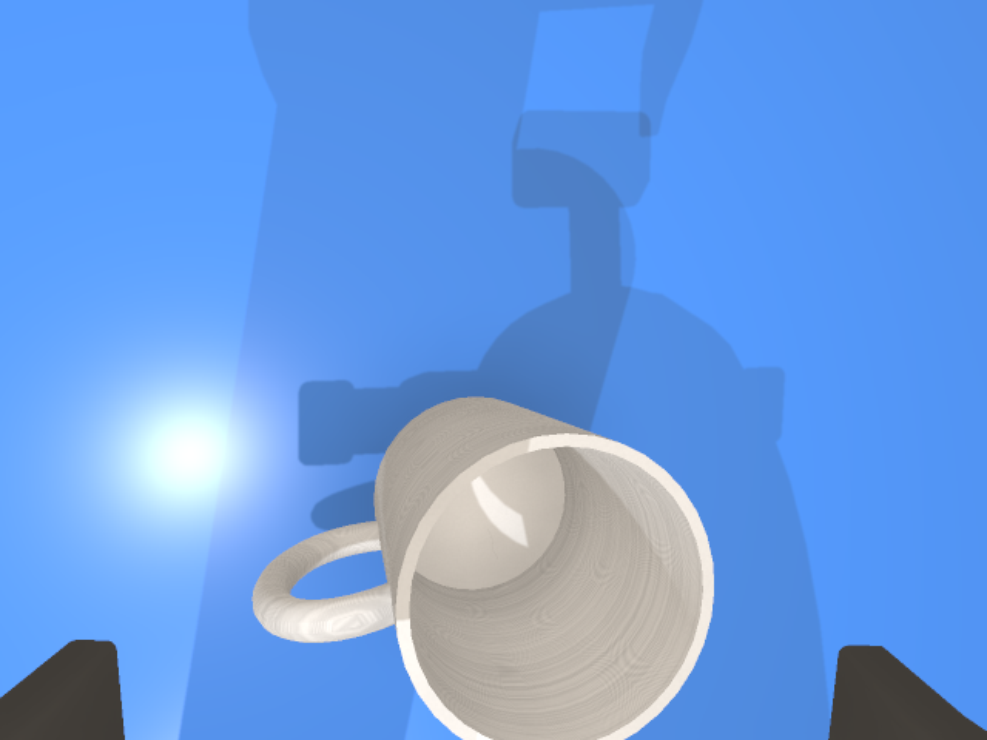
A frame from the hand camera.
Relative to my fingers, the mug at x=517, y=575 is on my right.
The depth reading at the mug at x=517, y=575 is 0.27 metres.
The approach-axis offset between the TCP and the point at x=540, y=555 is 0.16 metres.
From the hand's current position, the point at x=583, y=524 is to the right.
